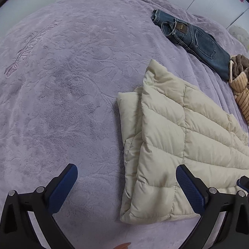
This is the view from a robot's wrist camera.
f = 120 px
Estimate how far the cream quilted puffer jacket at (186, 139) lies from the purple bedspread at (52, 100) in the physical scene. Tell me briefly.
Somewhere around 21.4 centimetres.
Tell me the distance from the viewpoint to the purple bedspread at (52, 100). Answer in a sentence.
The depth is 16.5 centimetres.
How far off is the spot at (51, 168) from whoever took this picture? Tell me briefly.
Maybe 13.8 centimetres.
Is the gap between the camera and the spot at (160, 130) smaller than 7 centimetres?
No
